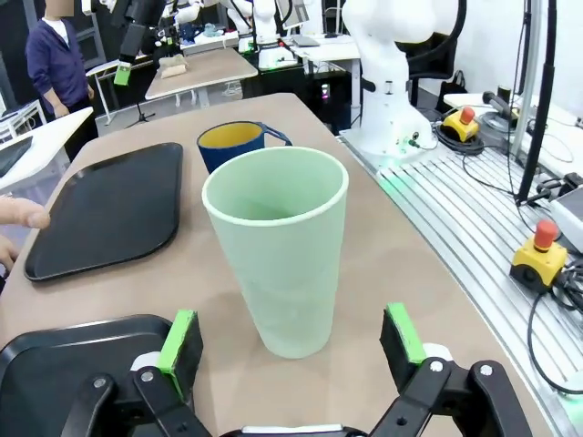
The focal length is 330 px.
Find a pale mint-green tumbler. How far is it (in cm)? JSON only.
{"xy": [274, 200], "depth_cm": 24.3}
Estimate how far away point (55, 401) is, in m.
0.229
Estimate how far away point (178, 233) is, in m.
0.422
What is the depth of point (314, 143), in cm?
58.9
